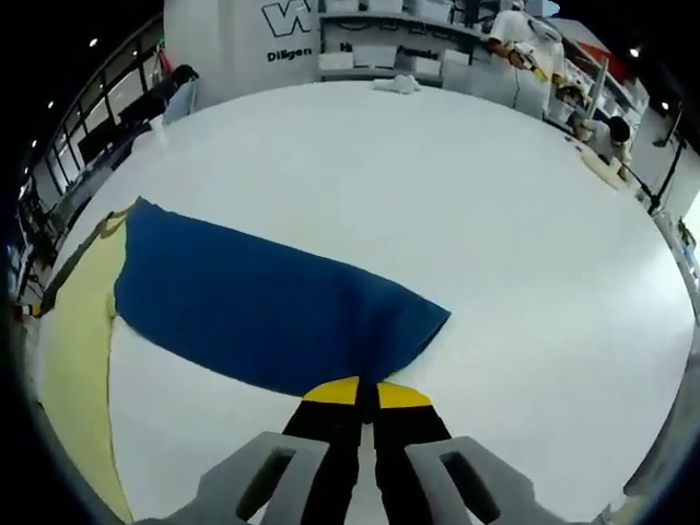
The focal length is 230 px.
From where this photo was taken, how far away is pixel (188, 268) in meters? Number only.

0.163

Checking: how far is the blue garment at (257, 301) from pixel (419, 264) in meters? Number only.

0.122

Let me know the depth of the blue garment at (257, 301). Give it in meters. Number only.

0.149

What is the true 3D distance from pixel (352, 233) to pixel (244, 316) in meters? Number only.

0.107

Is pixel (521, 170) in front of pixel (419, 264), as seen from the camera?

No.

